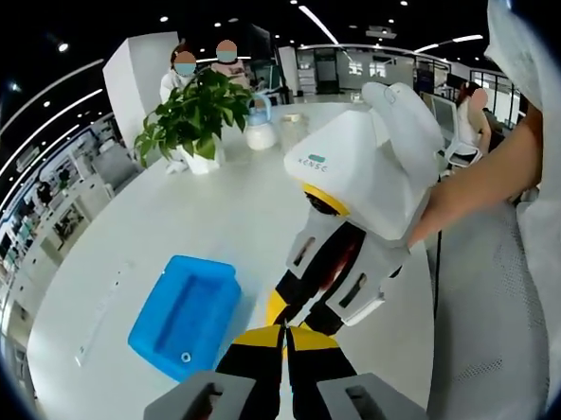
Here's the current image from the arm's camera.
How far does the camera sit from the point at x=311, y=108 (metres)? 1.167
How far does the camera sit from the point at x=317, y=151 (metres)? 0.092
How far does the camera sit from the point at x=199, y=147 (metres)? 0.511
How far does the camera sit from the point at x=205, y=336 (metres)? 0.189
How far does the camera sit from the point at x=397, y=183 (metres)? 0.082
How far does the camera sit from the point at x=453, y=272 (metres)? 0.218
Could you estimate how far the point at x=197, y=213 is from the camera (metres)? 0.460
